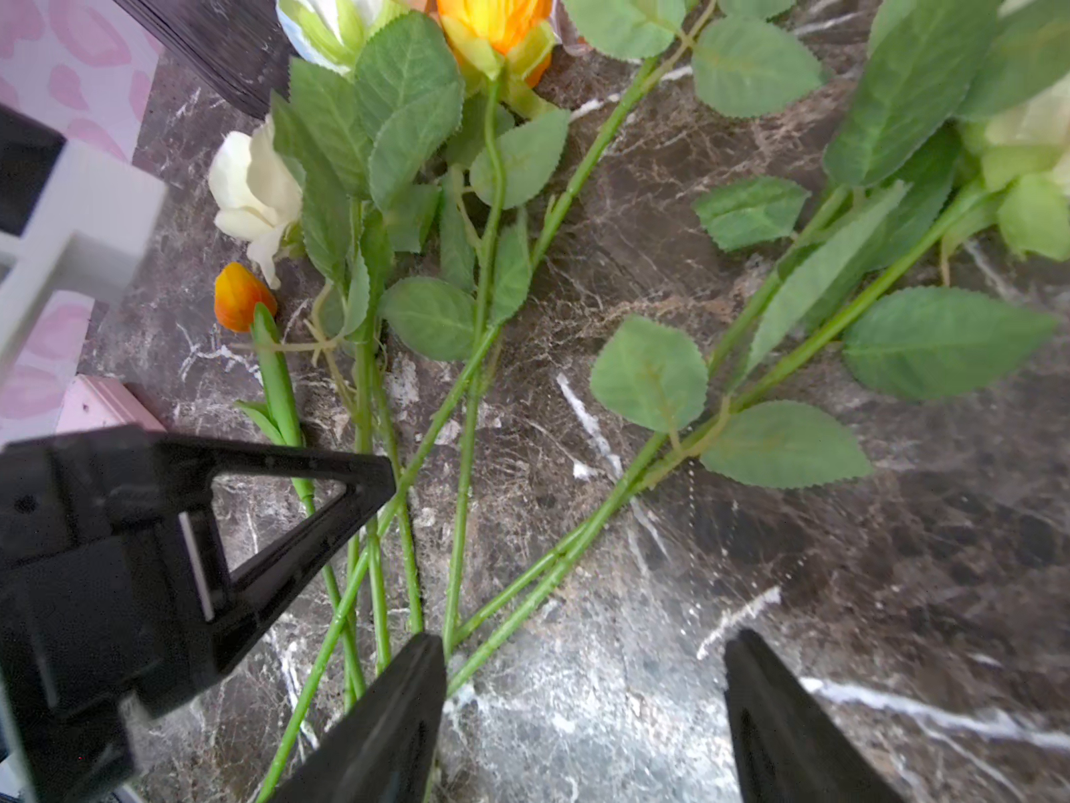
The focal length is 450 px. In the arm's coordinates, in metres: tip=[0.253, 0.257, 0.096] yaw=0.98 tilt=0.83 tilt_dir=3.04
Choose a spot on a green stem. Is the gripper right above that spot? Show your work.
Green stem: at (570, 561)
Going straight down, the gripper lands at: (682, 600)
Error right in the image ~ -0.044 m
Error up in the image ~ 0.012 m
Image right, in the arm's axes = (cos(yaw), sin(yaw)) = (cos(0.98), sin(0.98)) = (0.557, 0.830)
Image up, in the arm's axes = (-sin(yaw), cos(yaw)) = (-0.830, 0.557)
Move = error right * image right + error up * image up = -0.044 * (0.557, 0.830) + 0.012 * (-0.830, 0.557) = (-0.034, -0.030) m
Goal = tip + move = (0.253, 0.257) + (-0.034, -0.030) = (0.219, 0.227) m
Distance to move = sqrt((-0.034)**2 + (-0.030)**2) = 0.045 m
Lined up (within 0.02 m)? 0.045 >= 0.02, so no
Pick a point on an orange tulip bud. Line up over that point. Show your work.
Orange tulip bud: at (240, 291)
Going straight down, the gripper lands at: (682, 600)
Error right in the image ~ -0.270 m
Error up in the image ~ 0.161 m
Image right, in the arm's axes = (cos(yaw), sin(yaw)) = (cos(0.98), sin(0.98)) = (0.557, 0.830)
Image up, in the arm's axes = (-sin(yaw), cos(yaw)) = (-0.830, 0.557)
Move = error right * image right + error up * image up = -0.270 * (0.557, 0.830) + 0.161 * (-0.830, 0.557) = (-0.284, -0.134) m
Goal = tip + move = (0.253, 0.257) + (-0.284, -0.134) = (-0.031, 0.123) m
Distance to move = sqrt((-0.284)**2 + (-0.134)**2) = 0.314 m
Lined up already (within 0.02 m)? 0.314 >= 0.02, so no
